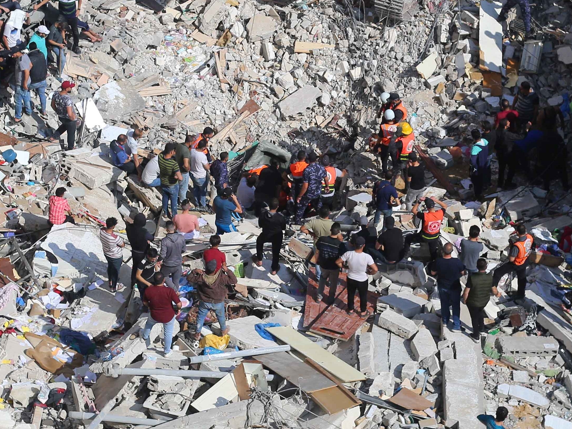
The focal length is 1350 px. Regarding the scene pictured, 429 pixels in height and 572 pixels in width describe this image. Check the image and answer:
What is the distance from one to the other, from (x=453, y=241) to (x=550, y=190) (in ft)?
6.72

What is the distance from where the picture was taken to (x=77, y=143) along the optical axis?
21.4 metres

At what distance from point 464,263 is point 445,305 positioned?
66 centimetres

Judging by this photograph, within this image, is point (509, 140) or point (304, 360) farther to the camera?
point (509, 140)

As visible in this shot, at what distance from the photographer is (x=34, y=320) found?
57.8 feet

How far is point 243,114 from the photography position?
2254 centimetres

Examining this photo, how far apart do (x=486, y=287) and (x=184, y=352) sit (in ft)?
12.5

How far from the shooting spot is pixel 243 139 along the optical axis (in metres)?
22.2

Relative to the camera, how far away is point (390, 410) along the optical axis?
53.2 feet

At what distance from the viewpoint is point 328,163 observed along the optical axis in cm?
2179

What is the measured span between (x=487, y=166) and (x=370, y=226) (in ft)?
7.40

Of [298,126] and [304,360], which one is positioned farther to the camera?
[298,126]

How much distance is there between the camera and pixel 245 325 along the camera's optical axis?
17443 millimetres

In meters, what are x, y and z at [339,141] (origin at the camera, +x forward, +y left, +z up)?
(22.06, -0.89, 1.20)

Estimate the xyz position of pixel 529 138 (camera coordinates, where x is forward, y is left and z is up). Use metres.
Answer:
(19.48, -3.54, 1.11)

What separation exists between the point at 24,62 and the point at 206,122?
3.28 m

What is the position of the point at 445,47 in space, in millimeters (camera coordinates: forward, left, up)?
(22292, -2648, 2779)

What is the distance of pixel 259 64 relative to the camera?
23193 millimetres

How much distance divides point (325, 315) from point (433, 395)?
1.94 m

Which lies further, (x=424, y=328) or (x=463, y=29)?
(x=463, y=29)

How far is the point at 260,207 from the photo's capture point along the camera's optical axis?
65.6 feet
